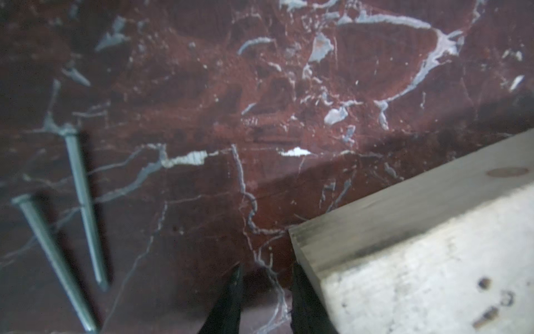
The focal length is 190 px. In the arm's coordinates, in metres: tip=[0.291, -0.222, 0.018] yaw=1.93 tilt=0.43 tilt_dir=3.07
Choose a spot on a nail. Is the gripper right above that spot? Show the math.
Nail: pixel (69, 134)
Going straight down, the gripper lands at: (265, 267)
Gap right in the image ~ -0.084 m
Gap up in the image ~ 0.065 m
Image right, in the arm's axes = (cos(yaw), sin(yaw)) = (cos(1.93), sin(1.93)) = (-0.352, 0.936)
Image up, in the arm's axes = (-sin(yaw), cos(yaw)) = (-0.936, -0.352)
Move = gap right * image right + gap up * image up = -0.084 * (-0.352, 0.936) + 0.065 * (-0.936, -0.352) = (-0.031, -0.102) m
Goal = tip + move = (0.291, -0.222) + (-0.031, -0.102) = (0.260, -0.324) m
Length of the move = sqrt((-0.031)**2 + (-0.102)**2) = 0.107 m
Lined up (within 0.02 m)? 0.107 >= 0.02, so no
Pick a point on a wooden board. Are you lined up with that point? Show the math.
Wooden board: pixel (395, 256)
Going straight down, the gripper lands at: (265, 267)
Gap right in the image ~ 0.039 m
Gap up in the image ~ 0.023 m
Image right, in the arm's axes = (cos(yaw), sin(yaw)) = (cos(1.93), sin(1.93)) = (-0.352, 0.936)
Image up, in the arm's axes = (-sin(yaw), cos(yaw)) = (-0.936, -0.352)
Move = gap right * image right + gap up * image up = 0.039 * (-0.352, 0.936) + 0.023 * (-0.936, -0.352) = (-0.035, 0.028) m
Goal = tip + move = (0.291, -0.222) + (-0.035, 0.028) = (0.256, -0.194) m
Length of the move = sqrt((-0.035)**2 + 0.028**2) = 0.045 m
Lined up (within 0.02 m)? 0.045 >= 0.02, so no
